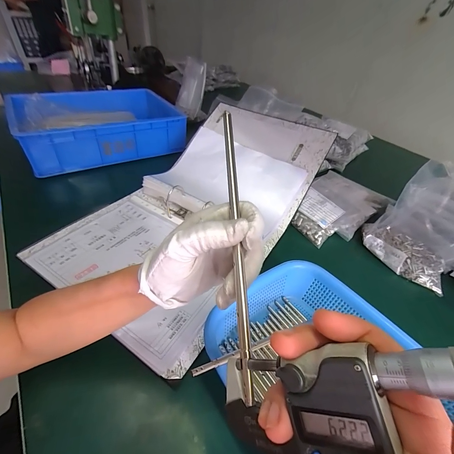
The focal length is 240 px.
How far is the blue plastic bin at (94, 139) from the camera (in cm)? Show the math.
Opposite edges: (11, 134), (186, 126)
Actual span ≈ 50.7 cm
Apparent span = √((186 − 11)² + (134 − 126)²) = 175 px
Depth = focal length × actual span / apparent span = 240 × 50.7 / 175 = 69.5 cm
